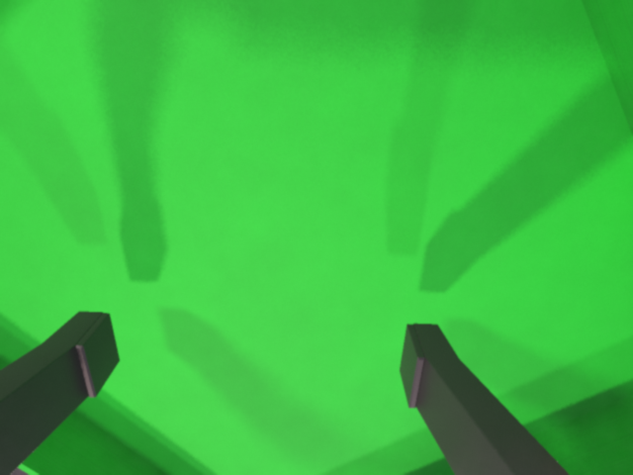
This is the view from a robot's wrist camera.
> Check whether the tray at [319, 224] lies at a greater depth than the spot at pixel [348, 24]. Return JSON.
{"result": true}
> Check whether the spot at pixel [232, 464] lies at a greater depth than the spot at pixel [552, 126]. Return JSON.
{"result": true}
> Check whether the spot at pixel [492, 333] lies at a greater depth than the spot at pixel [374, 54]. Return JSON.
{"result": true}
> is the spot at pixel [454, 277] closer than 300 mm to the camera
Return JSON.
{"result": true}
> What depth would a depth sensor at the camera report for the spot at pixel [223, 282] in mm? Return JSON.
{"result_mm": 151}
> how far is it the spot at pixel [348, 24] to the tray at [319, 224]
In mm, please. Return JSON.
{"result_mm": 62}
